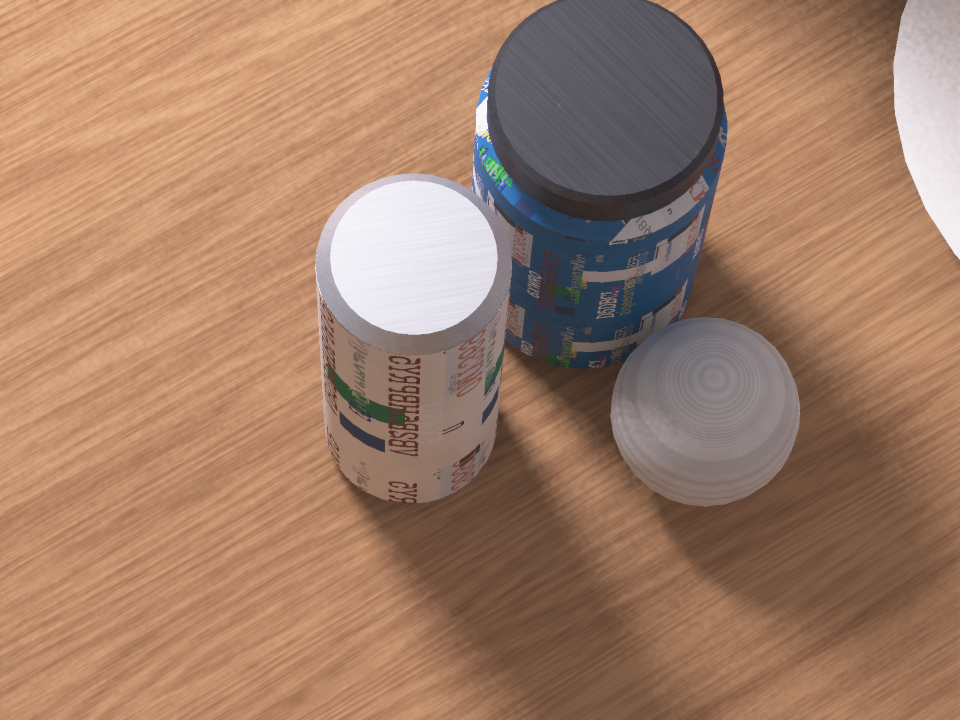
Where along the depth axis is the ball at (705, 411), counting from the camera in cm? Format: JSON
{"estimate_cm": 89.9}
For this image, determine the depth of the can at (412, 335). Use cm. Format: JSON
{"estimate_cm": 82.0}
What is the distance between the camera and the jar at (599, 173) in cm? Format: JSON
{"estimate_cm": 84.8}
For this image, is the camera closer to the spot at pixel (926, 142) or not, when compared with the spot at pixel (575, 179)? Format: JSON
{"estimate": false}
Depth reading at the spot at pixel (685, 362) in cm? Format: JSON
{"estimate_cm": 90.4}
Now find how far the spot at pixel (877, 291) is from the ball at (705, 411). Use cm. Format: JSON
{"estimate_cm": 10.3}
Estimate the real-world distance between the can at (412, 335) and the jar at (599, 173). Use cm. Format: JSON
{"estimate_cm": 7.3}
